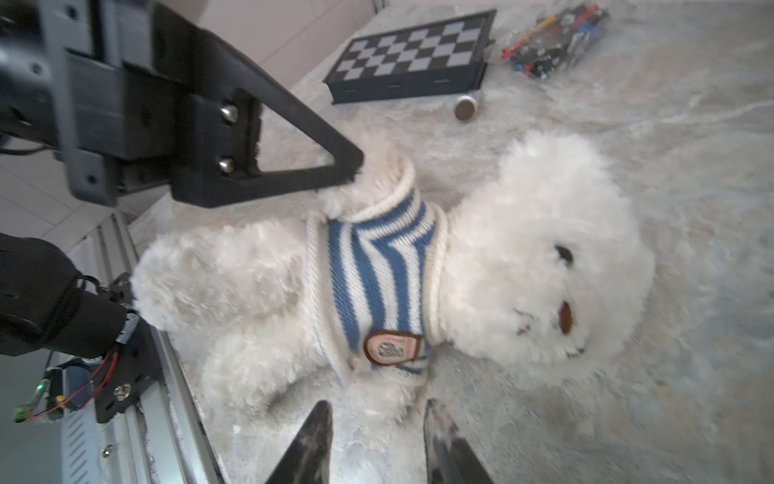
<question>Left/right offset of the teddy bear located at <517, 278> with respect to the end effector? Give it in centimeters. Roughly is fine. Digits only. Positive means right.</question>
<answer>7</answer>
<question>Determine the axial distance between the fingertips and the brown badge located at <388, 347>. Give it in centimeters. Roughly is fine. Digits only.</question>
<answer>6</answer>
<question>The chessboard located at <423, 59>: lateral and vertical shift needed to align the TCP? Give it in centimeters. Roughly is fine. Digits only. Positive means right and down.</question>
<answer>8, -15</answer>
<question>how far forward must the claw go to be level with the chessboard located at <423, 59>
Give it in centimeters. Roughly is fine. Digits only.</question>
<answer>41</answer>
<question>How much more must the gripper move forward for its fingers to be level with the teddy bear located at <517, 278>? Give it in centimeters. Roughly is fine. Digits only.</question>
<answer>6</answer>
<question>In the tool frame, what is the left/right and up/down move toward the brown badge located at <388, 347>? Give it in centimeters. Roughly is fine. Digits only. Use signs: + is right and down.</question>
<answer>1, 3</answer>
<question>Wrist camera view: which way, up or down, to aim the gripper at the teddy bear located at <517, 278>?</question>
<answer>up</answer>
